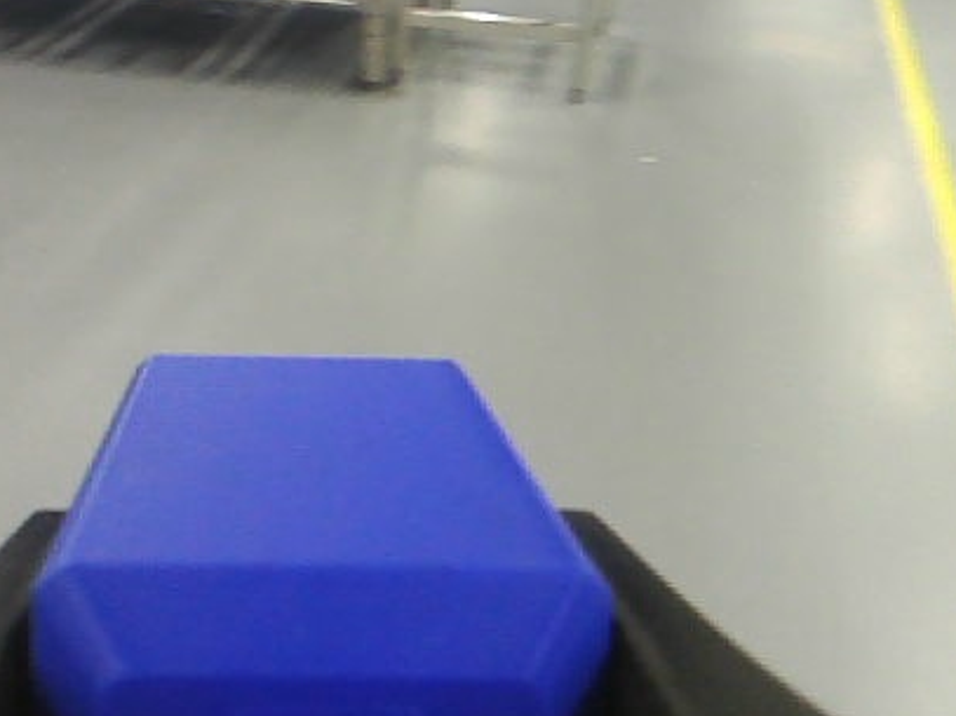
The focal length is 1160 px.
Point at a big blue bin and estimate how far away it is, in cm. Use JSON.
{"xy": [313, 595], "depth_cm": 9.2}
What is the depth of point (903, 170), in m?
2.552
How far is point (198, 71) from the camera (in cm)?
310.9
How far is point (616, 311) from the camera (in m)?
2.066
